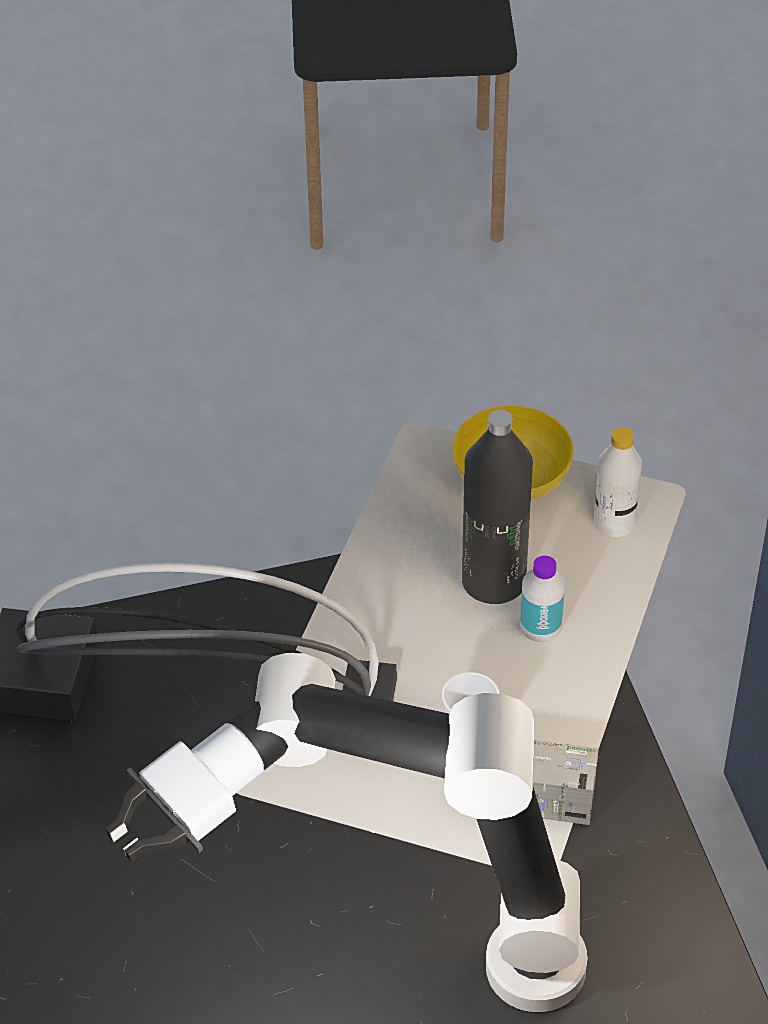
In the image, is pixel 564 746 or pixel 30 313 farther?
pixel 30 313

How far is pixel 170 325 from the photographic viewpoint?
4502 mm

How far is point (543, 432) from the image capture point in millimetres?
3160

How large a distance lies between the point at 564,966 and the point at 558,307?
7.309 feet

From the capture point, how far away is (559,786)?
8.848 feet

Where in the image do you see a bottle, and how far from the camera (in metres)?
(542, 601), 2.882 metres

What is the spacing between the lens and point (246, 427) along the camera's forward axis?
4303 mm

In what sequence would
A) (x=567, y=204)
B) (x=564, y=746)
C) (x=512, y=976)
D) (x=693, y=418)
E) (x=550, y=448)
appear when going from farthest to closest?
(x=567, y=204) > (x=693, y=418) > (x=550, y=448) > (x=564, y=746) > (x=512, y=976)

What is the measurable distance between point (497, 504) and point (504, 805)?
640mm

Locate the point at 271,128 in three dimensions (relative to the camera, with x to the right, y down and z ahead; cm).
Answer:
(-25.1, -85.5, 493.5)

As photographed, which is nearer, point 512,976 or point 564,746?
point 512,976

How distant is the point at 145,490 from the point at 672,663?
3.445 ft

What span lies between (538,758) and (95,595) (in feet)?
4.88

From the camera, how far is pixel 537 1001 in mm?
2550

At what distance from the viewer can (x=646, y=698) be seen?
3845 mm

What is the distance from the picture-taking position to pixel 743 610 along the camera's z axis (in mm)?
3977

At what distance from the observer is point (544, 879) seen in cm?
242.5

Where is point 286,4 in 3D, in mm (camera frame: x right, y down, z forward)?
(-231, -1205, 5255)
